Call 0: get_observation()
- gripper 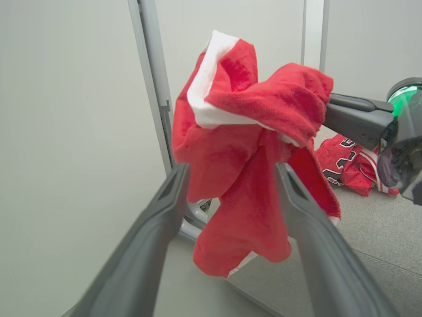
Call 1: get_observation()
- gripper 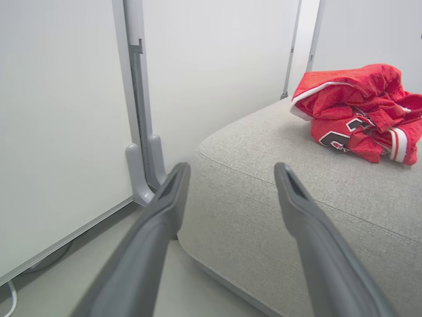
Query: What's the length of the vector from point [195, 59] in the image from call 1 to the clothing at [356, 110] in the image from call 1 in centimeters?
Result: approximately 55.0 cm
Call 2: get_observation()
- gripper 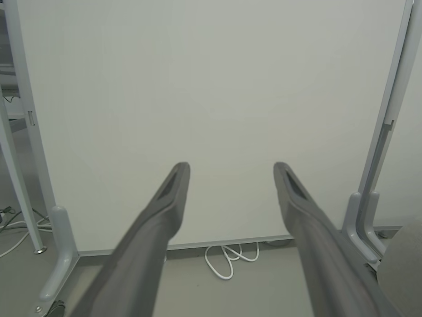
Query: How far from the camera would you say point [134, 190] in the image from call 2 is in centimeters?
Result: approximately 67.8 cm
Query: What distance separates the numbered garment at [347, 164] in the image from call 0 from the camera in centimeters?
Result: approximately 37.7 cm
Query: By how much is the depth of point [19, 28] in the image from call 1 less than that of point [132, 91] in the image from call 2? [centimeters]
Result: 19.6 cm
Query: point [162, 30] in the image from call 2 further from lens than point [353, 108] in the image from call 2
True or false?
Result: false
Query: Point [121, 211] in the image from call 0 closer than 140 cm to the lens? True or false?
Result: true
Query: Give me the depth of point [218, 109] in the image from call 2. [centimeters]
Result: approximately 60.7 cm
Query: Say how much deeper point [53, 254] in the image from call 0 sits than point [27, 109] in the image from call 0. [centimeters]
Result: approximately 8.9 cm
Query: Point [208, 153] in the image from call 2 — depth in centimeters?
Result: approximately 65.1 cm
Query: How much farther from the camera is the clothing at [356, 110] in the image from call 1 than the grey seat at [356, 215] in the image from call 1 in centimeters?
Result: approximately 6.1 cm
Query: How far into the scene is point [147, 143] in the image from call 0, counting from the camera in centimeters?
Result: approximately 67.2 cm
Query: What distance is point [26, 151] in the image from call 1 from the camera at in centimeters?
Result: approximately 45.2 cm
